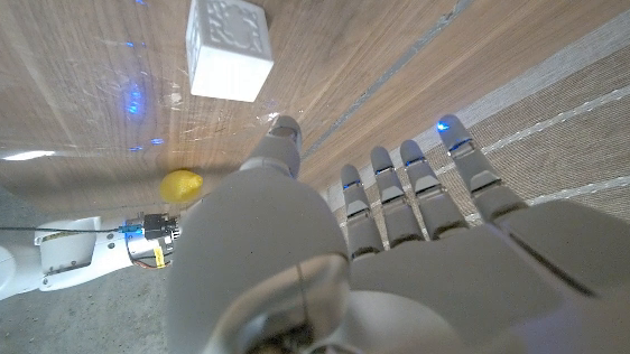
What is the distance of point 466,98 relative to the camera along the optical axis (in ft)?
1.464

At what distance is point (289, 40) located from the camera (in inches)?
10.03

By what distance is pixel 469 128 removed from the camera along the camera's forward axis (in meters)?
0.474

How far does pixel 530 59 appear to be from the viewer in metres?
0.368

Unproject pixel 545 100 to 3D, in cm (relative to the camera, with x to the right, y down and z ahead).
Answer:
(36.5, -11.2, 37.0)

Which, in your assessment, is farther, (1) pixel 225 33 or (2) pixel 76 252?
(2) pixel 76 252

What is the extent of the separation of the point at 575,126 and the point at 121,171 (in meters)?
0.714

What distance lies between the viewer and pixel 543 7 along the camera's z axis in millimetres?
272

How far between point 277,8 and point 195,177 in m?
0.338

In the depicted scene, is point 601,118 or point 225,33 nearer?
point 225,33

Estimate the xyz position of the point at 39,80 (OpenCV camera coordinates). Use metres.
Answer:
(-0.245, -0.079, 0.242)

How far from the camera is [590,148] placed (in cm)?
32.7

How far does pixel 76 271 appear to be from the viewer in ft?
1.142

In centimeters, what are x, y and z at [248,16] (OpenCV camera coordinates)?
(-5.2, -11.7, 20.3)

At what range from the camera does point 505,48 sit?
332 mm

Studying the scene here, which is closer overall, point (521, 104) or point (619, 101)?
point (619, 101)

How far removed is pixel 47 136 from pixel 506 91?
667 millimetres

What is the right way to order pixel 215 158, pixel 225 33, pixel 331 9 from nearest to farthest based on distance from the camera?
1. pixel 225 33
2. pixel 331 9
3. pixel 215 158

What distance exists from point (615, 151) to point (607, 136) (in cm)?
2.2

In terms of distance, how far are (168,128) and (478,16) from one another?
1.317 ft

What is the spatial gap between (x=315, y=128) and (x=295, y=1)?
0.758ft

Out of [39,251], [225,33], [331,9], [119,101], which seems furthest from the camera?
[39,251]

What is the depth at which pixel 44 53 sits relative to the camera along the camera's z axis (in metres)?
0.220
